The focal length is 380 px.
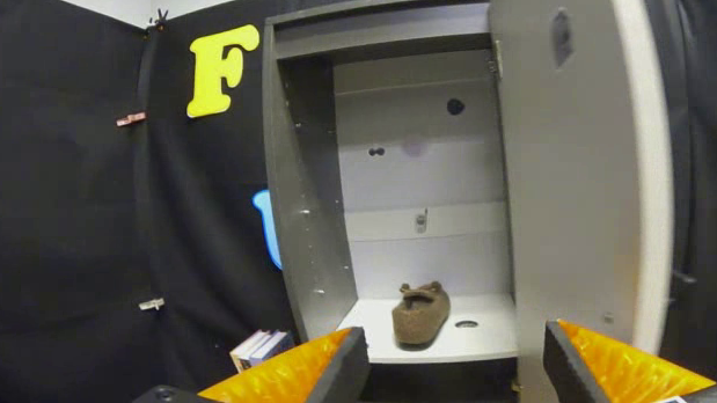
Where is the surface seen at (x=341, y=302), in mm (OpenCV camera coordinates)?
(-43, 234, 750)

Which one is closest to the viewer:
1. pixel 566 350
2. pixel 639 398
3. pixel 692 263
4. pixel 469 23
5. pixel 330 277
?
pixel 639 398

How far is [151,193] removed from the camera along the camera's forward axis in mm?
1088

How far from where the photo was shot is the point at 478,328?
0.631 meters

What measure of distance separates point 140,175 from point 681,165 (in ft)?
5.529

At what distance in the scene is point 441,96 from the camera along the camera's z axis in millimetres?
766

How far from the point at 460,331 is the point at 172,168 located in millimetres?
933

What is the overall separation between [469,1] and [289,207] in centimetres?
44.2

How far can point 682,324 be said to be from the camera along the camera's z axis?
2.924 feet

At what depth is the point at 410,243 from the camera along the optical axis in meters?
0.823

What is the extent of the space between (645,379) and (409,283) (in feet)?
2.555

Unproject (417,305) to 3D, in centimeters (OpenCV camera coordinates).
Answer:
(9.8, 21.7, 66.2)

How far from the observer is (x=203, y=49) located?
39.84 inches

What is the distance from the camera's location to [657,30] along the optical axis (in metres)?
0.783

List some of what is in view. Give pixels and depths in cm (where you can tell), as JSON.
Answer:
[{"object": "fuzzy brown slipper-style shoe", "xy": [421, 314], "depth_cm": 61.7}, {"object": "tall grey cabinet door", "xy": [585, 177]}]

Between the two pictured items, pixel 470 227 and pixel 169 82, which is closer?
pixel 470 227

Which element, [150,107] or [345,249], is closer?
[345,249]

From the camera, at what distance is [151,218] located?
42.70 inches
